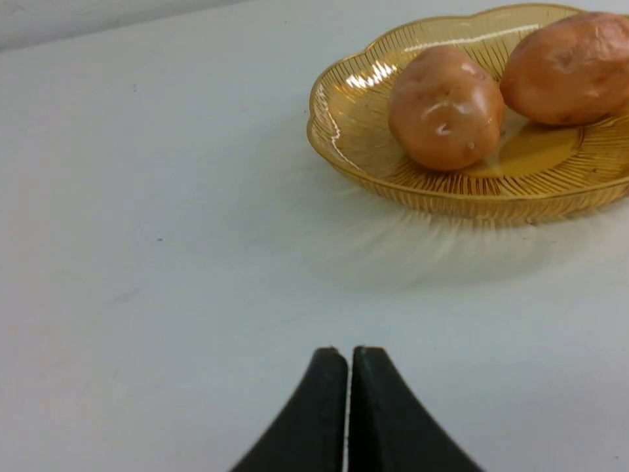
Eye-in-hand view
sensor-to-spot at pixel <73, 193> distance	44.4 centimeters.
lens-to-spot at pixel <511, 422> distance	23.4 centimeters.
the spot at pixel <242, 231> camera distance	36.9 centimeters.
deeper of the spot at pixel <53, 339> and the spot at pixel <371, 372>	The spot at pixel <53, 339>.
